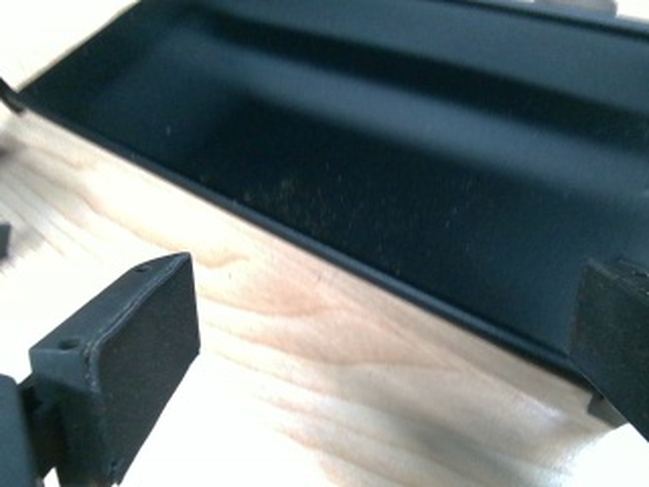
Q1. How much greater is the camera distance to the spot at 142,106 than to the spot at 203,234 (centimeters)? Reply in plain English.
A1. I'd say 6.2 centimeters.

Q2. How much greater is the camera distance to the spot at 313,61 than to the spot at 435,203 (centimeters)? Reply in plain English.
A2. I'd say 7.7 centimeters.

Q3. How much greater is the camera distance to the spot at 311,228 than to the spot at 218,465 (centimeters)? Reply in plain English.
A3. I'd say 4.4 centimeters.

